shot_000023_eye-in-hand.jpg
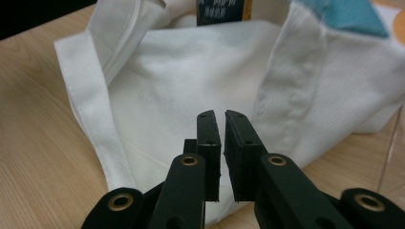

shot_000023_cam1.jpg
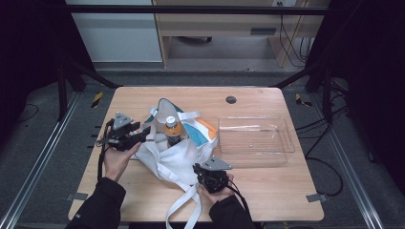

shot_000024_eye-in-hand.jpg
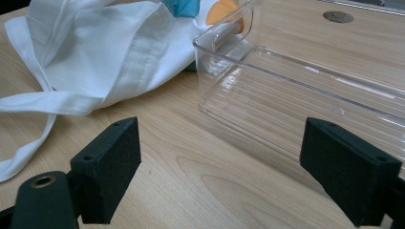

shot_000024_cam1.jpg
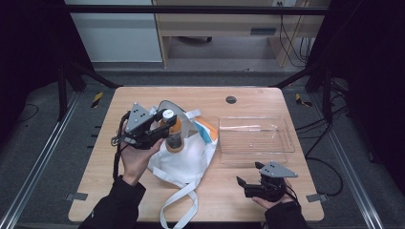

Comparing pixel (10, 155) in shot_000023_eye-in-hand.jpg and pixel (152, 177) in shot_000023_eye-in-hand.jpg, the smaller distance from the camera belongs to pixel (152, 177) in shot_000023_eye-in-hand.jpg.
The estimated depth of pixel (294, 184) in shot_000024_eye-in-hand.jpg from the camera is seven inches.
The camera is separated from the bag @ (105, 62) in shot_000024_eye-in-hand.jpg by ten inches.
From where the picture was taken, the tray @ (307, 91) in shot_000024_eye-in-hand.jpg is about five inches away.
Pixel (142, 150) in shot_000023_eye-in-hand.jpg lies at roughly six inches from the camera.
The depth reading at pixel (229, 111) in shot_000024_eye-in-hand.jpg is nine inches.
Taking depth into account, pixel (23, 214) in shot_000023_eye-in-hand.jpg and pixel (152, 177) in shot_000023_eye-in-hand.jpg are three inches apart.
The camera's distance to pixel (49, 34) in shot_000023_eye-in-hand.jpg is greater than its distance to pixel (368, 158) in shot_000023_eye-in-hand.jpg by six inches.
